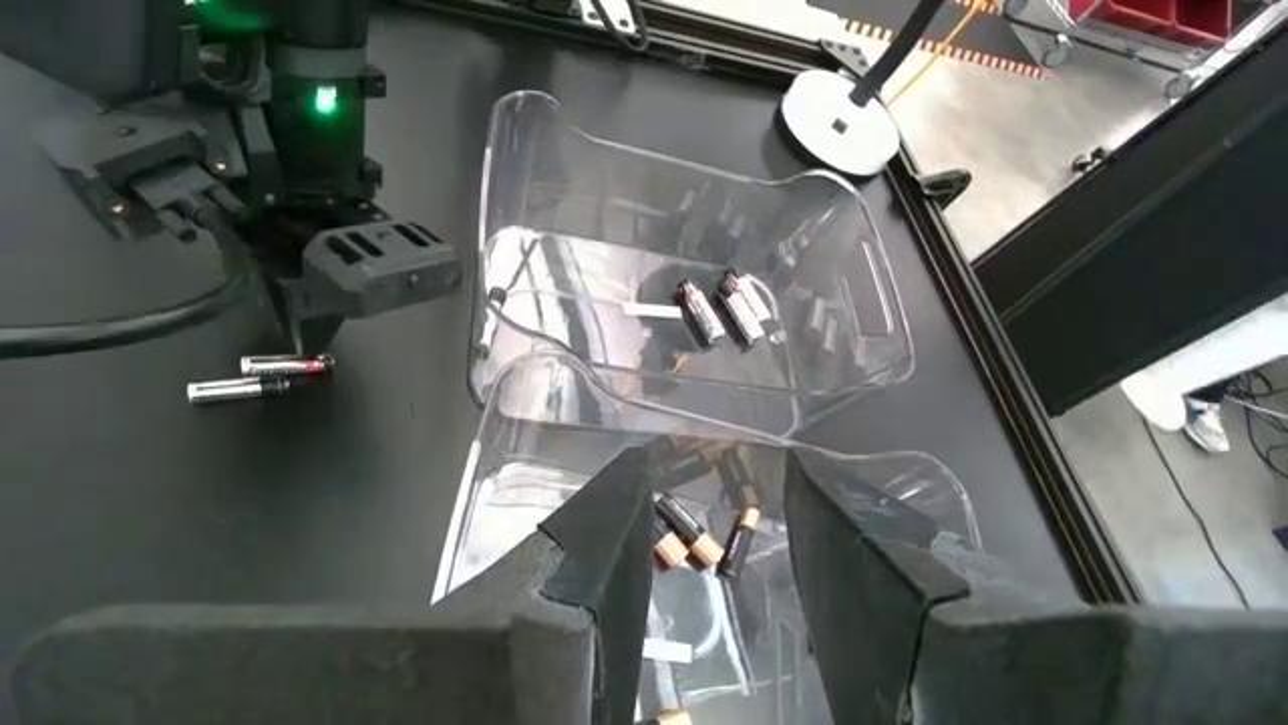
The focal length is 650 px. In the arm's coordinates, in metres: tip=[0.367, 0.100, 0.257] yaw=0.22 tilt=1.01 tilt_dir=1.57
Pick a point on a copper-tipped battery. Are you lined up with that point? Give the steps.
Copper-tipped battery: at (739, 536)
Going straight down, the gripper lands at: (499, 696)
Error right in the image ≈ 0.122 m
Error up in the image ≈ 0.086 m
Image right, in the arm's axes = (cos(yaw), sin(yaw)) = (cos(0.22), sin(0.22)) = (0.976, 0.218)
Image up, in the arm's axes = (-sin(yaw), cos(yaw)) = (-0.218, 0.976)
Move = error right * image right + error up * image up = 0.122 * (0.976, 0.218) + 0.086 * (-0.218, 0.976) = (0.100, 0.111) m
Target = tip + move = (0.367, 0.100) + (0.100, 0.111) = (0.467, 0.211) m
Length of the move = sqrt(0.100^2 + 0.111^2) = 0.149 m
Lined up (within 0.02 m)? 0.149 >= 0.02, so no
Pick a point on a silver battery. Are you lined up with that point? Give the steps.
Silver battery: at (691, 299)
Going straight down, the gripper lands at: (499, 696)
Error right in the image ≈ 0.099 m
Error up in the image ≈ 0.262 m
Image right, in the arm's axes = (cos(yaw), sin(yaw)) = (cos(0.22), sin(0.22)) = (0.976, 0.218)
Image up, in the arm's axes = (-sin(yaw), cos(yaw)) = (-0.218, 0.976)
Move = error right * image right + error up * image up = 0.099 * (0.976, 0.218) + 0.262 * (-0.218, 0.976) = (0.040, 0.277) m
Target = tip + move = (0.367, 0.100) + (0.040, 0.277) = (0.407, 0.377) m
Length of the move = sqrt(0.040^2 + 0.277^2) = 0.280 m
Lined up (within 0.02 m)? 0.280 >= 0.02, so no
